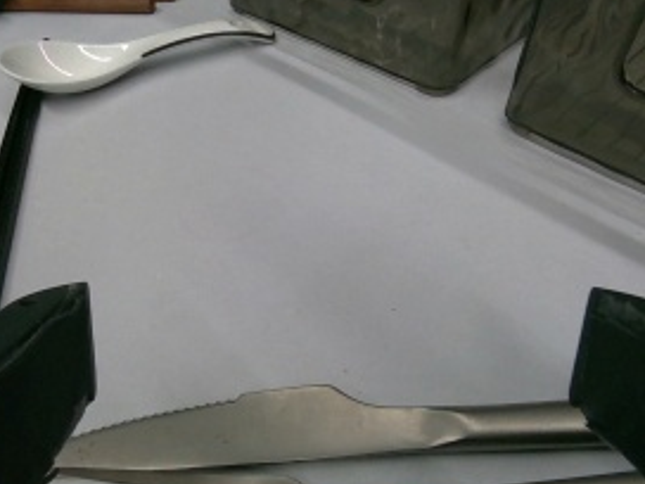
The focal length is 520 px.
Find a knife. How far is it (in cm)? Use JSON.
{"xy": [288, 423], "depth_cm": 13.8}
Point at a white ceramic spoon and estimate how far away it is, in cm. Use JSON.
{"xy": [58, 67], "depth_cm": 25.3}
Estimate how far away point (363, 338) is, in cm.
15.2
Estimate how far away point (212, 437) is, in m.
0.138
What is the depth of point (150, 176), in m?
0.210
